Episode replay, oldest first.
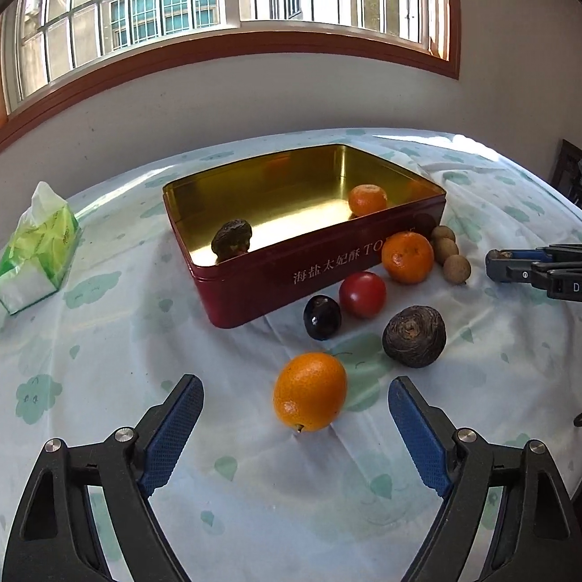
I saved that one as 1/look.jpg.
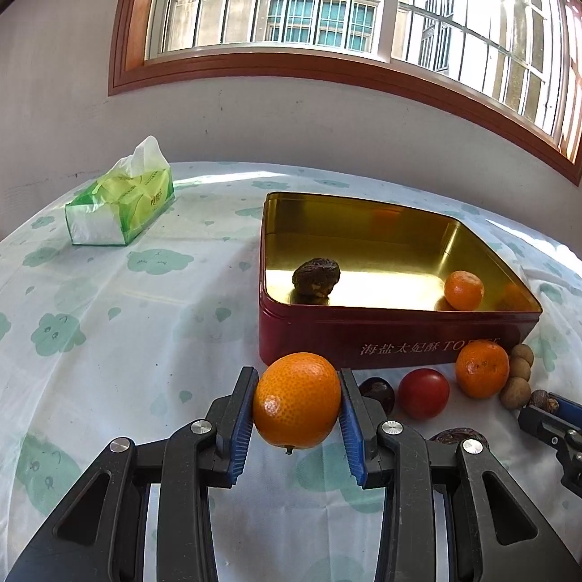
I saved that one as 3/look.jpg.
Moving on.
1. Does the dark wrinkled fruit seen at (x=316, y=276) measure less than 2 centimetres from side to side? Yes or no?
No.
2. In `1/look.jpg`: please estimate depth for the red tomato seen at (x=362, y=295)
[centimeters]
Close to 17 centimetres.
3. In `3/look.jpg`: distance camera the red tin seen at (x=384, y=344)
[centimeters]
About 16 centimetres from the camera.
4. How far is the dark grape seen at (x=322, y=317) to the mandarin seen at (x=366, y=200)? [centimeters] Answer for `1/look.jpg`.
Close to 15 centimetres.
